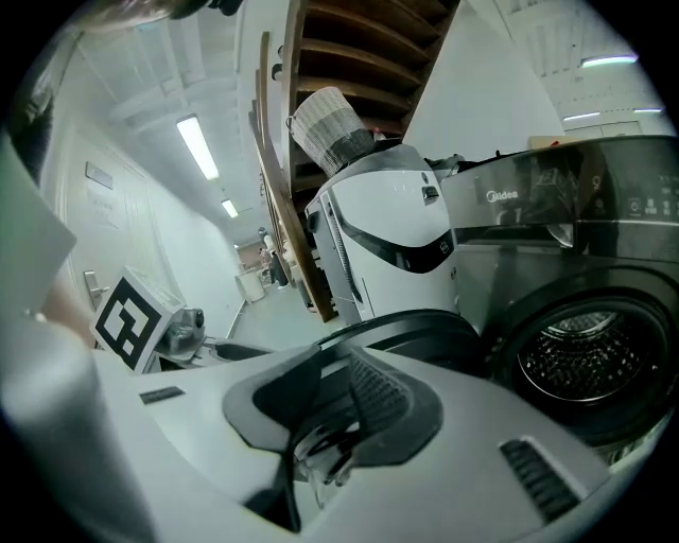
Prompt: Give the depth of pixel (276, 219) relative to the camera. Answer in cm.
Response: 209.6 centimeters

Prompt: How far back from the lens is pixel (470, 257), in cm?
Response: 24.6 centimeters

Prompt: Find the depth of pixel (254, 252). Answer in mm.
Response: 5570 millimeters

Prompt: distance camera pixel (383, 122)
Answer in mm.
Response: 1226 millimeters

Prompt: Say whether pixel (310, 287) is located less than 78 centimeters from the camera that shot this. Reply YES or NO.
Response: NO

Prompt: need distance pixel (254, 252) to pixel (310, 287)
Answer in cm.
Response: 504.3 centimeters

